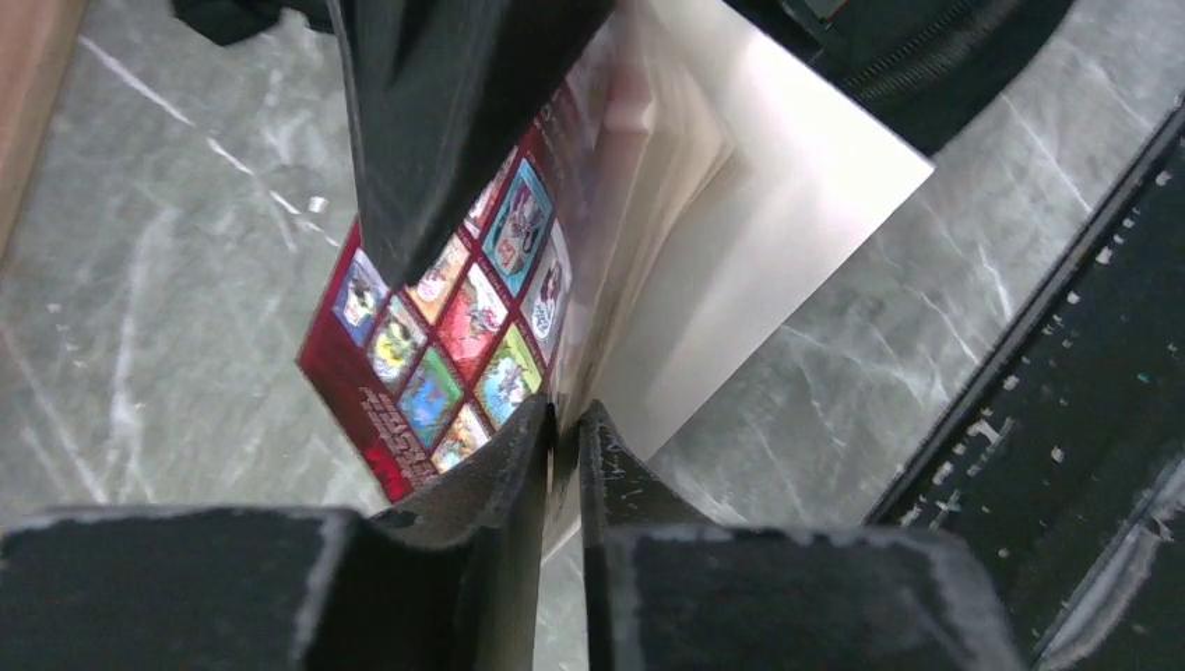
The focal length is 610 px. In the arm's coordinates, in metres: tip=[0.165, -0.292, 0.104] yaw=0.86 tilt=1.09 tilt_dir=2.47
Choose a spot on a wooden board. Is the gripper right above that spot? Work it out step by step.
Wooden board: at (51, 27)
Where the gripper would land: (566, 410)
Gap right in the picture ~ -0.248 m
Gap up in the picture ~ 0.181 m
Picture right, in the arm's axes = (cos(yaw), sin(yaw)) = (cos(0.86), sin(0.86)) = (0.652, 0.758)
Picture up, in the arm's axes = (-sin(yaw), cos(yaw)) = (-0.758, 0.652)
Move = gap right * picture right + gap up * picture up = -0.248 * (0.652, 0.758) + 0.181 * (-0.758, 0.652) = (-0.299, -0.070) m
Target = tip + move = (0.165, -0.292) + (-0.299, -0.070) = (-0.134, -0.362) m
Distance to move = sqrt((-0.299)**2 + (-0.070)**2) = 0.307 m
Lined up (within 0.02 m)? 0.307 >= 0.02, so no
